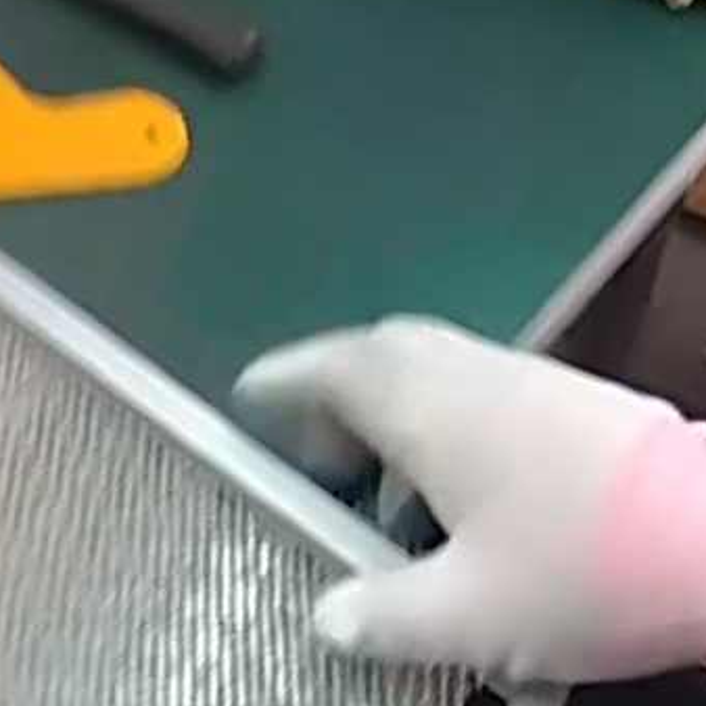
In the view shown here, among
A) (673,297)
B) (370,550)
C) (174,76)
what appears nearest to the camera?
(370,550)

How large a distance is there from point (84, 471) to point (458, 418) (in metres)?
0.12

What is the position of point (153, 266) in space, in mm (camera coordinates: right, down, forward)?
(-72, -31, 528)

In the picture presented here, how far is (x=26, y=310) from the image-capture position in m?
0.44

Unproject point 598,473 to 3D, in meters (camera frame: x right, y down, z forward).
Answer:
(0.058, 0.028, 0.352)

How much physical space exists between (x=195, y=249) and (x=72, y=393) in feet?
0.33

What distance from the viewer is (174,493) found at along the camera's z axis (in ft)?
1.41

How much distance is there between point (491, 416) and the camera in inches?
14.52

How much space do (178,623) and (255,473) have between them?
0.04m

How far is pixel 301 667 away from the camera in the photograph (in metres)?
0.40

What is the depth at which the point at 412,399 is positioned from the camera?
37.4 cm

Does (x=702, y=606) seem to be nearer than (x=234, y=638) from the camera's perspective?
Yes

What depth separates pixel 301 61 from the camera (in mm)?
540

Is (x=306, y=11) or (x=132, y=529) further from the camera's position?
(x=306, y=11)

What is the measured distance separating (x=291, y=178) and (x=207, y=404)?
13.6cm

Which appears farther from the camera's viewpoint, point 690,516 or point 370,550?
point 370,550

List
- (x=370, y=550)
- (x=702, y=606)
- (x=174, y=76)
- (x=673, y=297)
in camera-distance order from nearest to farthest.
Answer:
(x=702, y=606) < (x=370, y=550) < (x=174, y=76) < (x=673, y=297)

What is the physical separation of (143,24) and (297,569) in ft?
0.71

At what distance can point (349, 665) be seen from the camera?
1.315 feet

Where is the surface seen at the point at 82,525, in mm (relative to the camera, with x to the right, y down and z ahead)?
(-77, 49, 427)

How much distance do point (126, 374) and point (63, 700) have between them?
0.297 ft

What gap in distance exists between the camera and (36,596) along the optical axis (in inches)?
16.44

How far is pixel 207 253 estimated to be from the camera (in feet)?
1.74
